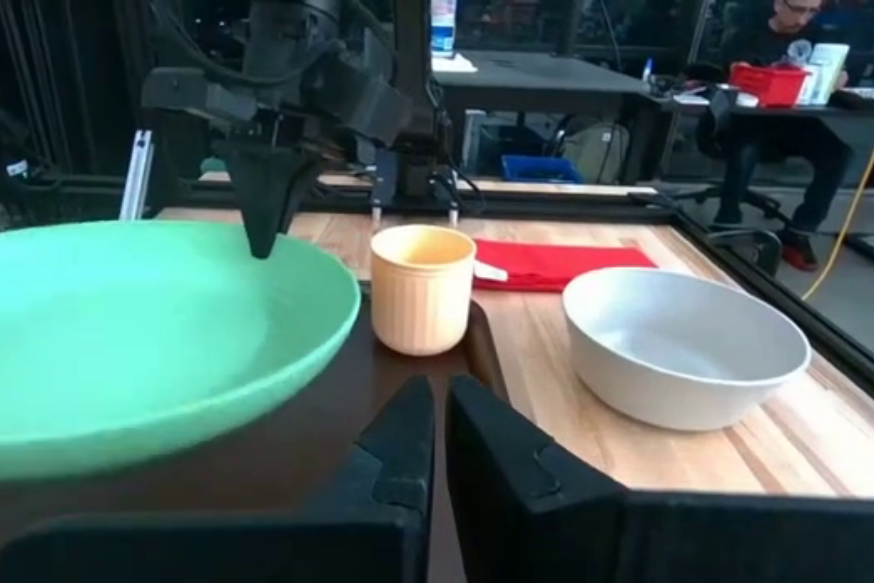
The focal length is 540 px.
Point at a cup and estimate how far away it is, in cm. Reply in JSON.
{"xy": [403, 283], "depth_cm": 41.7}
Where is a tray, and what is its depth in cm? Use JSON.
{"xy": [256, 470], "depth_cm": 34.6}
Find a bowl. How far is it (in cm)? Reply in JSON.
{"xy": [685, 349], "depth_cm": 47.1}
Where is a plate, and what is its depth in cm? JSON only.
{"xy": [59, 349], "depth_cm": 28.6}
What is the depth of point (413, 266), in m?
0.406
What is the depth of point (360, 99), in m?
0.316
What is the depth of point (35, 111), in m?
2.424
